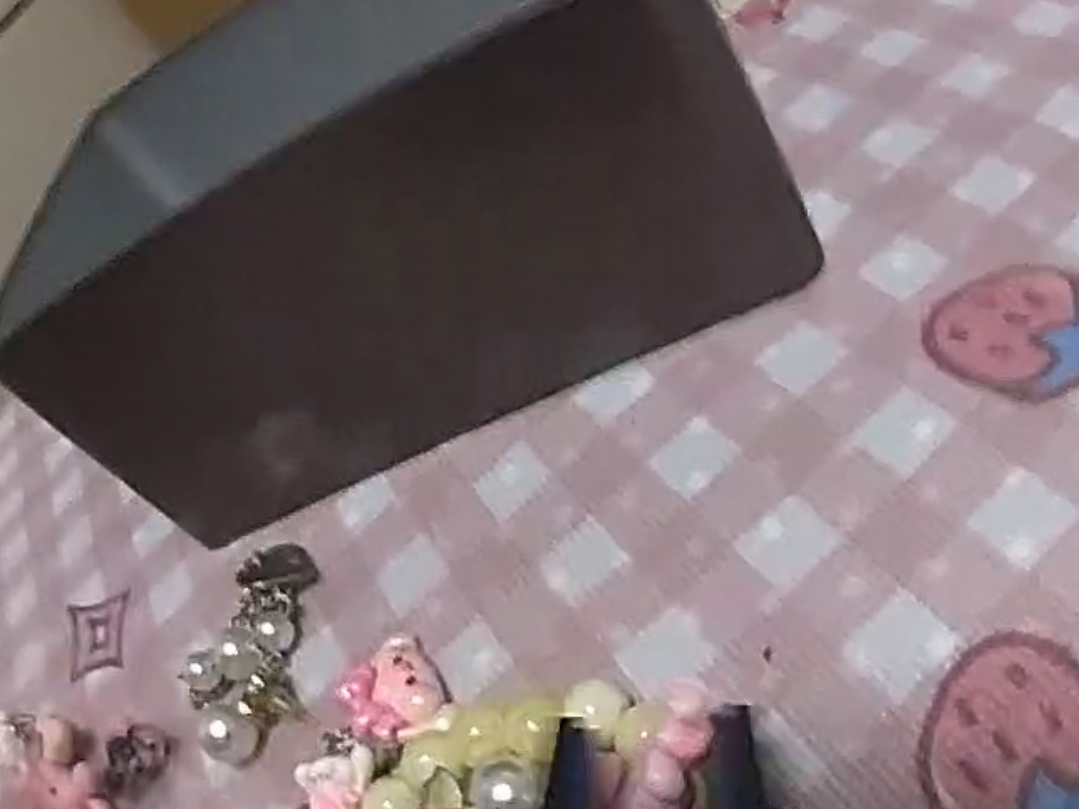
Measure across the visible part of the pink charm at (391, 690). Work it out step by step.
True size ~ 1.6 cm
Edge pixels: (345, 715), (436, 667)
Size in the image = sqrt((436 - 345)**2 + (715 - 667)**2) = 103 px
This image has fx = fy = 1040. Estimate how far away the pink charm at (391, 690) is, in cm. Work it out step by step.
Distance from the camera = focal length * true size / size in the image = 1040 * 1.6 / 103 = 16.2 cm
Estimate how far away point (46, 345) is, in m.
0.159
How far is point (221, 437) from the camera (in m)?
0.183
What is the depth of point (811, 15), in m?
0.221
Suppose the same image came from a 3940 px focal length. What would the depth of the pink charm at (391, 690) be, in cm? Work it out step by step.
Distance from the camera = focal length * true size / size in the image = 3940 * 1.6 / 103 = 61.2 cm
